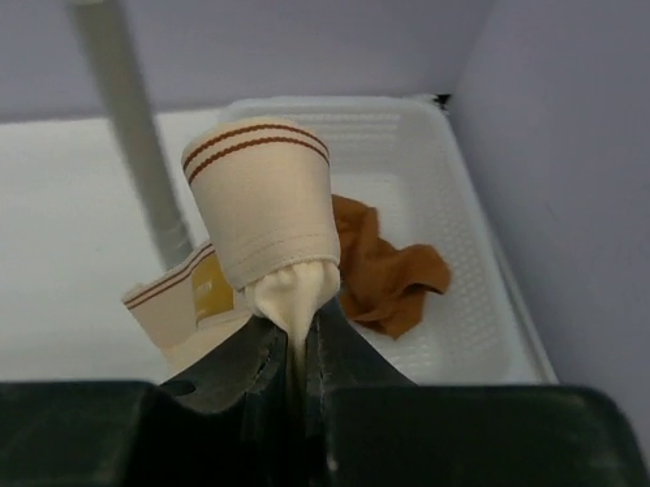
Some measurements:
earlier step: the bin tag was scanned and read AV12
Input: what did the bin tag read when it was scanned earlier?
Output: it read AV12
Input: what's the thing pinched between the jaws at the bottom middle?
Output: it's a cream cloth with brown stripes near its edge.
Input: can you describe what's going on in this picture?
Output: a dark gripper is holding up a bunched cream cloth with brown stripes. behind it there's a white plastic basket with a brown cloth inside, sitting on a white surface near plain greyish walls. a pale pole stands over on the left.
Input: How far into the scene is the surface at (134, 73), counting from the camera in cm?
Output: 19.6
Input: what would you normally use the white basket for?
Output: it's normally used for holding or carrying loose items, like laundry.
